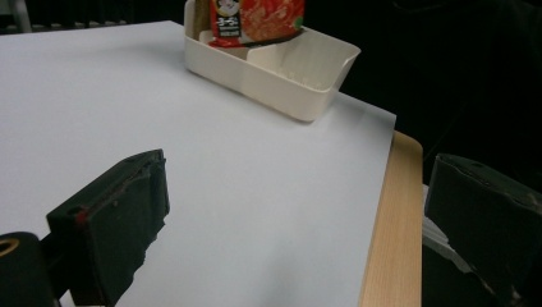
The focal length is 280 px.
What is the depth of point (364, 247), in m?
0.229
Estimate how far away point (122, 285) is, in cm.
6.6
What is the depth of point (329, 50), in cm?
43.3
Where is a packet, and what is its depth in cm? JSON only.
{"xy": [251, 22], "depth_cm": 37.7}
